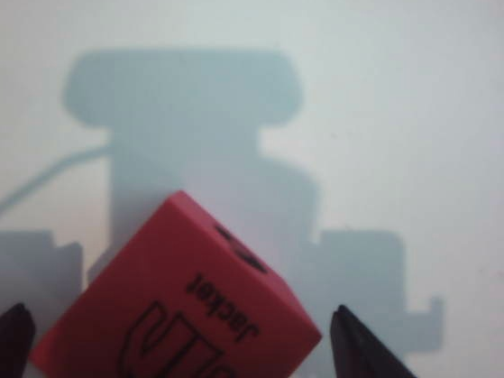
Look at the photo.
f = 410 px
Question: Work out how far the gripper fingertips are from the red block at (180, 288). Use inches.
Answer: about 0.3 inches

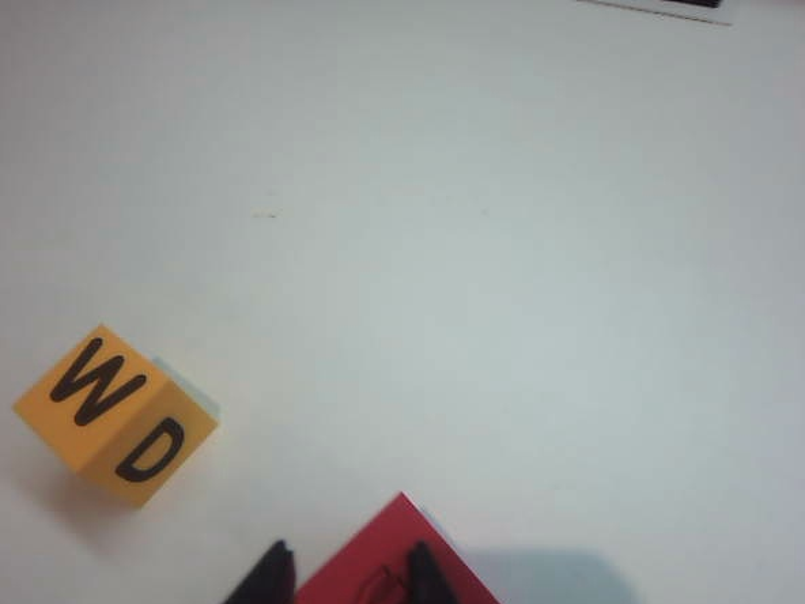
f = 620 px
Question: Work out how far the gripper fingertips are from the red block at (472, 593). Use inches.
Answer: about 4.6 inches

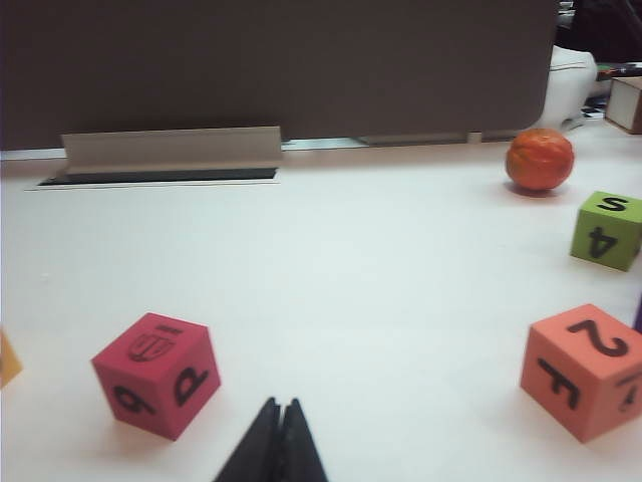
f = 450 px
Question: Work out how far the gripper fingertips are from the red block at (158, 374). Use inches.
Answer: about 7.6 inches

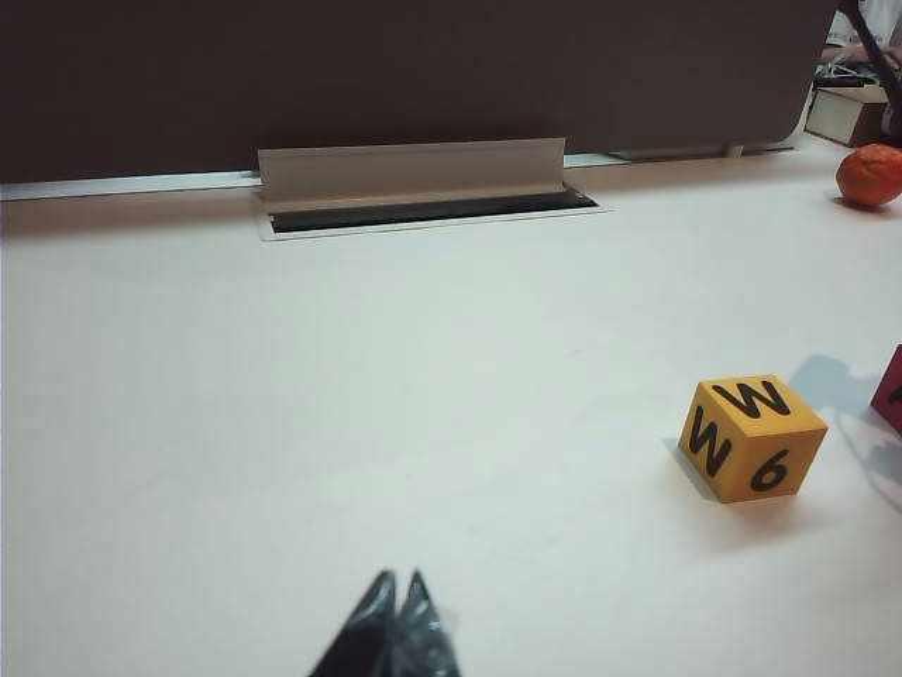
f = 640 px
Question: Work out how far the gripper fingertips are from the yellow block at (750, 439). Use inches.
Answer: about 11.3 inches

